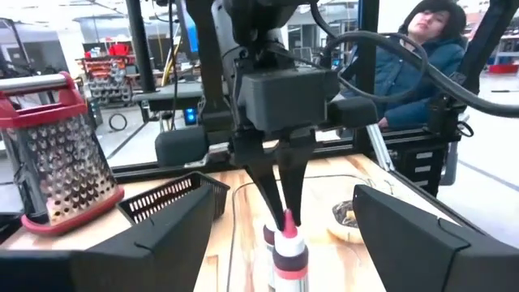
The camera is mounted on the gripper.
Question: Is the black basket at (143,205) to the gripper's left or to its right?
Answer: left

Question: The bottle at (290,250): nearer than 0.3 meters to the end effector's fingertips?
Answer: yes

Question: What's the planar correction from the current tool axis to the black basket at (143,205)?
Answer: The gripper should go 0.216 meters left and 0.191 meters down.

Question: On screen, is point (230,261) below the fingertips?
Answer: Yes.

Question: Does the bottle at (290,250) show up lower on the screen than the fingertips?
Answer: Yes.

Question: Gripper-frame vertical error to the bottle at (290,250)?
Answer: The up/down move of the end effector in its own frame that lines it up with the bottle at (290,250) is 0.106 meters down.

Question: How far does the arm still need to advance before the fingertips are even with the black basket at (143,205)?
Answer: The black basket at (143,205): 0.292 meters.

